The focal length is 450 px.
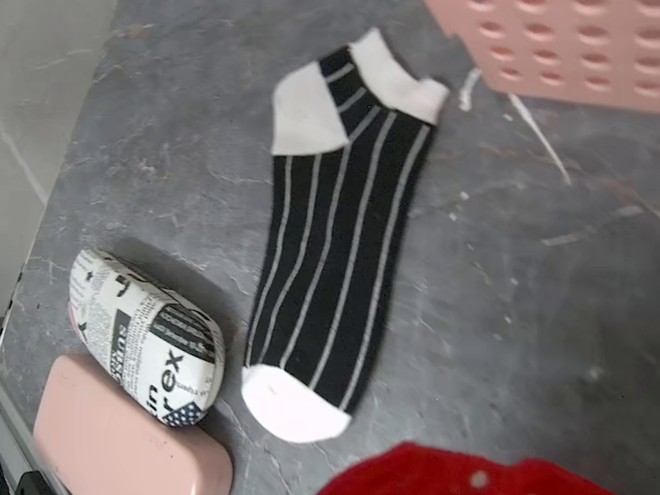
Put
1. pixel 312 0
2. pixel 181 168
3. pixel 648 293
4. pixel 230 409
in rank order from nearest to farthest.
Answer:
pixel 648 293 → pixel 230 409 → pixel 312 0 → pixel 181 168

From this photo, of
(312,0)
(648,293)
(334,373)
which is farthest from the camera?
(312,0)

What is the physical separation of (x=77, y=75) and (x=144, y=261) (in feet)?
0.898

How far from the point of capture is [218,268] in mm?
274

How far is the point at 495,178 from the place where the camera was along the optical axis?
204mm

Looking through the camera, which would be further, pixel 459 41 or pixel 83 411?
pixel 83 411

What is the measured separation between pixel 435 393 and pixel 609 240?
86mm

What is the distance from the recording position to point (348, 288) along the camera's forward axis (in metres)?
0.220

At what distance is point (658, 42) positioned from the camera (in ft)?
0.452

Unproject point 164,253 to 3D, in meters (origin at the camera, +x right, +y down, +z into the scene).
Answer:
(-0.115, 0.004, 0.301)

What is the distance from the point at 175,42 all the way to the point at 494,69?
0.829 ft

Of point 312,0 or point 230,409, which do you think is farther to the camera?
point 312,0

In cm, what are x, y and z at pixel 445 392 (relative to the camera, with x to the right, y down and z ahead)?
(4.8, 5.8, 19.5)

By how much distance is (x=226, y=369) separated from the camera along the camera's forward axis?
0.256 metres

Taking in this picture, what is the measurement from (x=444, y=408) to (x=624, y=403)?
0.062 metres

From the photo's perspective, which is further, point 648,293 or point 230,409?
point 230,409

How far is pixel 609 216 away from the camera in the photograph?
7.11 inches

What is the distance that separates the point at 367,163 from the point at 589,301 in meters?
0.110

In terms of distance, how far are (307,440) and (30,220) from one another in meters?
0.431

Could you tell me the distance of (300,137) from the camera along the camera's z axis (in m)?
0.253

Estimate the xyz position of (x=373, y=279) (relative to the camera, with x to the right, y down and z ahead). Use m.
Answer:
(0.019, 0.015, 0.218)

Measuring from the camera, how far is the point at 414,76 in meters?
0.235

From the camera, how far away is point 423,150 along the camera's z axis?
221mm
